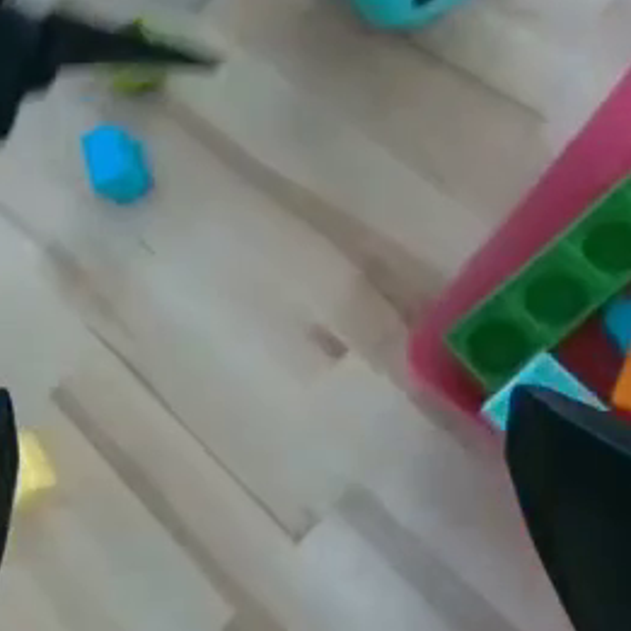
After exchanging the two side halves of this picture, would the left half contain the blue block @ (110, 148)? -> no
When adding a border on one side to centre the blue block @ (110, 148), which side is left without a border, right or left? -> right
